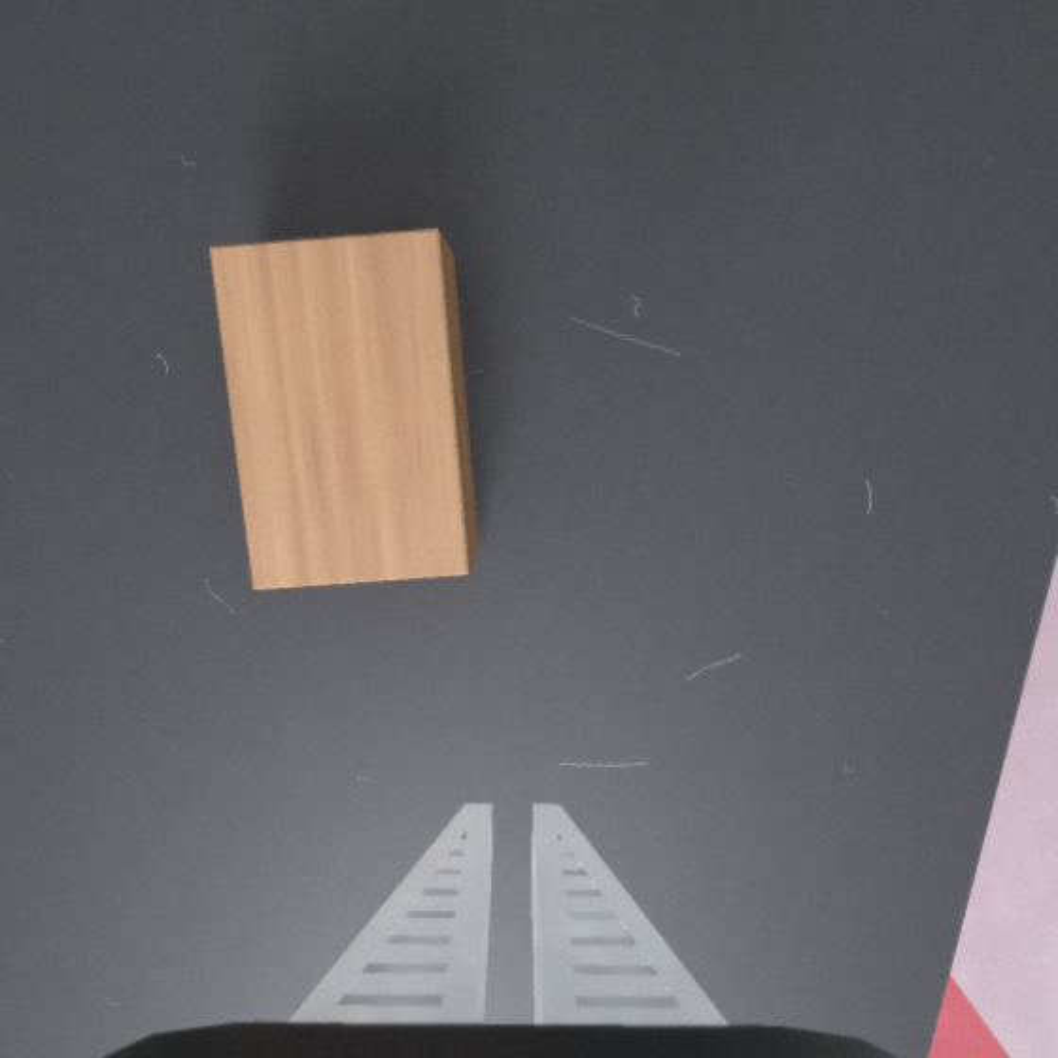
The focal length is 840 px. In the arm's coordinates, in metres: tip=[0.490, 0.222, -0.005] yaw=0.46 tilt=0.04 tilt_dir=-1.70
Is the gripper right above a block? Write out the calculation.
Block: at (348, 407)
Where the gripper would land: (521, 679)
Gap right in the image ≈ -0.034 m
Gap up in the image ≈ 0.065 m
Image right, in the arm's axes = (cos(yaw), sin(yaw)) = (cos(0.46), sin(0.46)) = (0.896, 0.444)
Image up, in the arm's axes = (-sin(yaw), cos(yaw)) = (-0.444, 0.896)
Move = gap right · image right + gap up · image up = -0.034 · (0.896, 0.444) + 0.065 · (-0.444, 0.896) = (-0.059, 0.043) m
Goal = tip + move = (0.490, 0.222) + (-0.059, 0.043) = (0.431, 0.265) m
Distance to move = √((-0.059)² + 0.043²) = 0.073 m
Lined up (within 0.02 m)? 0.073 ≥ 0.02, so no
